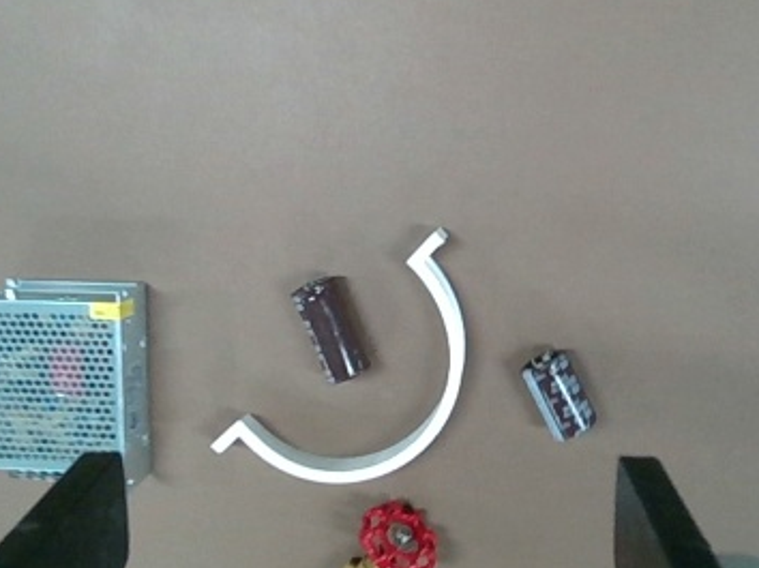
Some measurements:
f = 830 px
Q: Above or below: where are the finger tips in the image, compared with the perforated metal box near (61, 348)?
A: below
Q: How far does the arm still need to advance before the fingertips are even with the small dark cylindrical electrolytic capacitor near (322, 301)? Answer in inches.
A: 13.5 in
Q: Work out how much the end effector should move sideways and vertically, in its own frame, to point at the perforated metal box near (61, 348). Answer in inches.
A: left by 8.5 in, down by 2.7 in
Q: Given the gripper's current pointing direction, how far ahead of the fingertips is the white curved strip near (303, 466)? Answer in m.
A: 0.341 m
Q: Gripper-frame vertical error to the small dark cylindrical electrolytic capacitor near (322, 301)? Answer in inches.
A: down by 1.5 in
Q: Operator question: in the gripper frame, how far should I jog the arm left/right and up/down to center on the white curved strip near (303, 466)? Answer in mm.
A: left by 65 mm, down by 142 mm
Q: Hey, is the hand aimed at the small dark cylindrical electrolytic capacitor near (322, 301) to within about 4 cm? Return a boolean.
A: false
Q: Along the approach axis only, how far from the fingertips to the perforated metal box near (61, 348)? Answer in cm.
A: 34.6 cm
